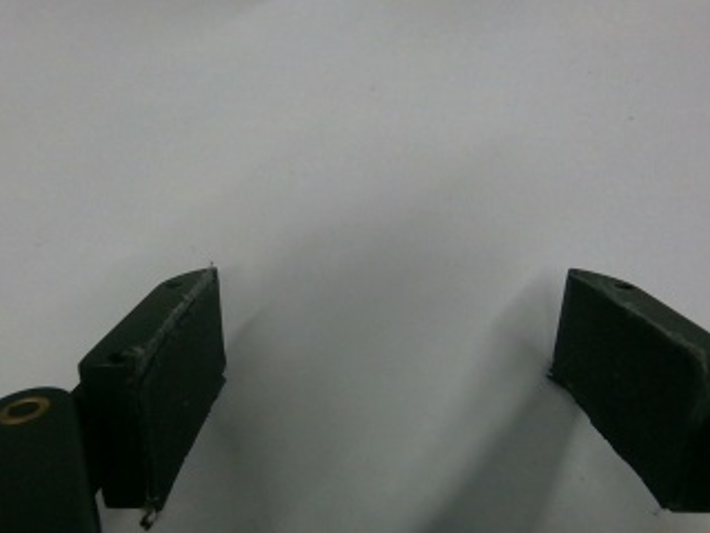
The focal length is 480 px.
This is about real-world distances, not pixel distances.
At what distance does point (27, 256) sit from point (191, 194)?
4.5cm

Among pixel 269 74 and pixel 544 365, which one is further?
pixel 269 74

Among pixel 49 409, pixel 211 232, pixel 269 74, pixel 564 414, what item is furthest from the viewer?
pixel 269 74

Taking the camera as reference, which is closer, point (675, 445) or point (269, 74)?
point (675, 445)

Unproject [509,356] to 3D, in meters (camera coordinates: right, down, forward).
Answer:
(0.036, 0.021, 0.112)

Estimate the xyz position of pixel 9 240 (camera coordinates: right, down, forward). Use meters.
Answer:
(-0.092, -0.007, 0.126)

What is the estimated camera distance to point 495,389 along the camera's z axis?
109mm

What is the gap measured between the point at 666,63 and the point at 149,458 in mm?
177

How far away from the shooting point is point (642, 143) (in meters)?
0.14

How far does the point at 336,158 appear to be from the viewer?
13.7 cm

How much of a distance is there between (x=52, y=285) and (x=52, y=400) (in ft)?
0.23

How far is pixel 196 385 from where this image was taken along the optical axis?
83 mm

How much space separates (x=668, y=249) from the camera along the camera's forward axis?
0.12 meters

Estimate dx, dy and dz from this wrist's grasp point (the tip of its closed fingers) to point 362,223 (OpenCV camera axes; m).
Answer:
(-0.006, -0.019, 0.014)

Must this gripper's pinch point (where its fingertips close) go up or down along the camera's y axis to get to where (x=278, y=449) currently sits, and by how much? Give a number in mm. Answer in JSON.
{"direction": "down", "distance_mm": 32}

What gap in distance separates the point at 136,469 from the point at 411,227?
0.279 feet

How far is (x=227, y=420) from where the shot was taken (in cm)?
10.2

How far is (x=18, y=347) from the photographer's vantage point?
0.370 ft

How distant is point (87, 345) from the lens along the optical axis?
10.2 centimetres

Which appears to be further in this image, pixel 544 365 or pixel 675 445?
pixel 544 365

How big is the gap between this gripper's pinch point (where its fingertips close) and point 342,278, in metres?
0.01

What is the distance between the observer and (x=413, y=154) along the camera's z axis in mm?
137

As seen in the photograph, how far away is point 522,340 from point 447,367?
0.064 feet

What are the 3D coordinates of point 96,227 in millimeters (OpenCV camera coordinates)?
(-69, -10, 127)

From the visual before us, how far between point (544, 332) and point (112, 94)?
0.467ft

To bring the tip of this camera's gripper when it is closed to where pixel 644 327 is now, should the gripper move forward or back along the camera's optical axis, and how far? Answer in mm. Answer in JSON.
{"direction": "back", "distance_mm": 44}

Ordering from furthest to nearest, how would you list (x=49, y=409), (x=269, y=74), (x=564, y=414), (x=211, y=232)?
1. (x=269, y=74)
2. (x=211, y=232)
3. (x=564, y=414)
4. (x=49, y=409)
